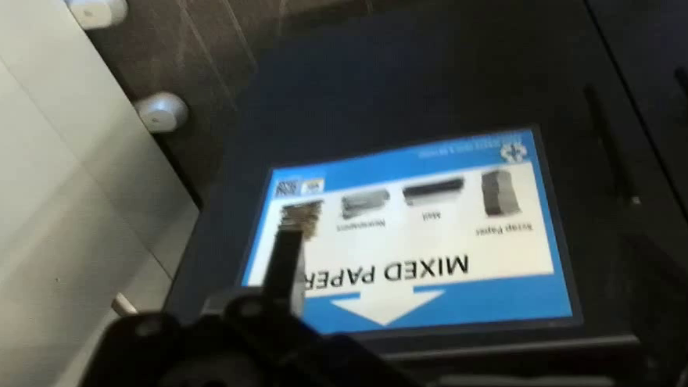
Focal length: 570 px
Tell me the distance from the viewpoint to the spot at (675,329). Round it. Don't use digits. thirteen centimetres
How much deeper does the spot at (309,155) sit in the image than the spot at (632,262)? Round it. Don't use digits. fifty centimetres
Need to know if the spot at (517,358) is further from the camera than the spot at (606,42). Yes or no? no
how about the spot at (615,295), is it farther than 30 centimetres from the camera
Yes or no? yes
how far apart the spot at (675,329) and the spot at (606,42)
Round it. Don't use digits. fifty-eight centimetres
depth from camera for the spot at (132,102)
Round it. Don't use digits. one hundred seventeen centimetres
how far the spot at (132,102) from the spot at (309,155)
Round it. Don't use digits. sixty-seven centimetres
